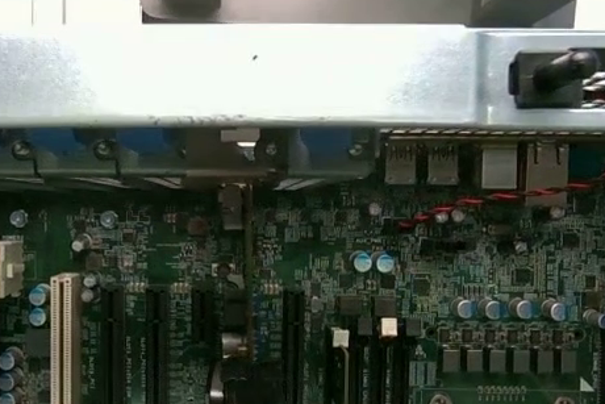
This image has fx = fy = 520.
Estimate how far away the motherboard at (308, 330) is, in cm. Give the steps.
Actual size ≈ 27.3 cm
Endpoints: (0, 325), (601, 335)
Size in the image = √((601 − 0)² + (335 − 325)²) = 601 px
Distance = focal length × actual size / size in the image = 520 × 27.3 / 601 = 23.6 cm
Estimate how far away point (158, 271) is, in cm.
23.5
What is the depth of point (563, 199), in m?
0.201
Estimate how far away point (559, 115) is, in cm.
8.4
